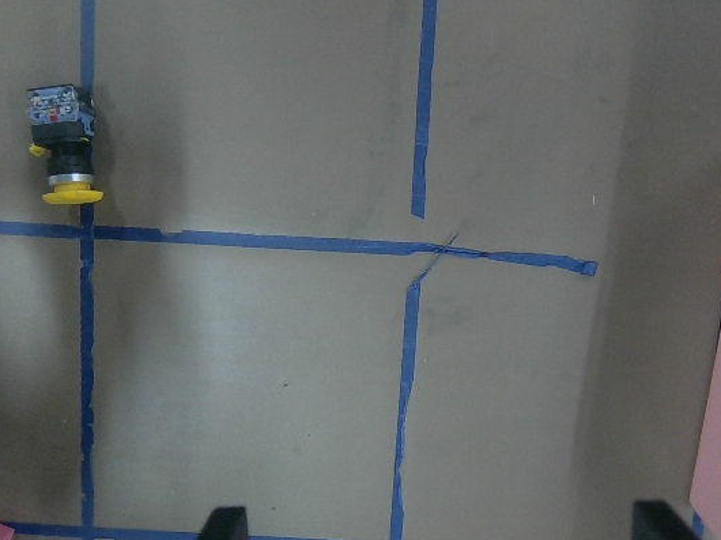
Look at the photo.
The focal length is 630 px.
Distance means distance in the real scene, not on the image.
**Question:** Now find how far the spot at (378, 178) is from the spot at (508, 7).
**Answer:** Straight line: 152 millimetres.

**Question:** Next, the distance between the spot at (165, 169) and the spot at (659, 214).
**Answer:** That's roughly 367 millimetres.

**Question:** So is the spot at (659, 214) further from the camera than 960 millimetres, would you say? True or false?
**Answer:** False

